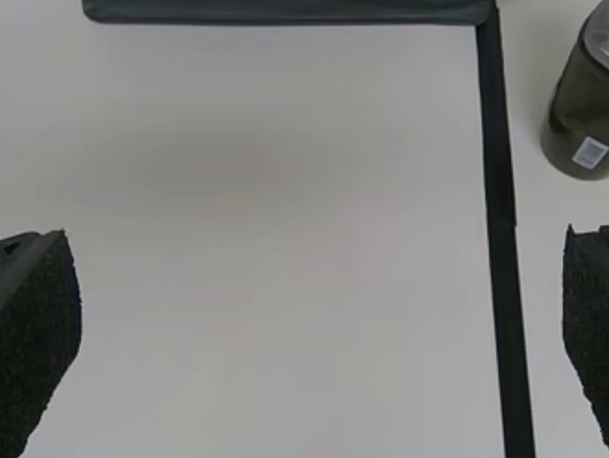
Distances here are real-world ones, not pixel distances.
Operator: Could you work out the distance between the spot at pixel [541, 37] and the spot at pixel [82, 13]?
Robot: 0.339 meters
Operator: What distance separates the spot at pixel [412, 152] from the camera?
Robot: 0.486 meters
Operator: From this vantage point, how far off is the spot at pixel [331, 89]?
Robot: 0.507 meters
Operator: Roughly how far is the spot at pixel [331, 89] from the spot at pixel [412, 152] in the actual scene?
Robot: 0.074 meters
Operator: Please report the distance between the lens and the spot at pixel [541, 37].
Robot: 0.519 meters
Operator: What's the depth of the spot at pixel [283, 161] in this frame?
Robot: 0.487 meters
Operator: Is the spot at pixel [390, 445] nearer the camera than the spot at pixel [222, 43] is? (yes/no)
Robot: Yes
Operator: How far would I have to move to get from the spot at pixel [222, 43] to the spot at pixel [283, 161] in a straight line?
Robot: 0.107 meters
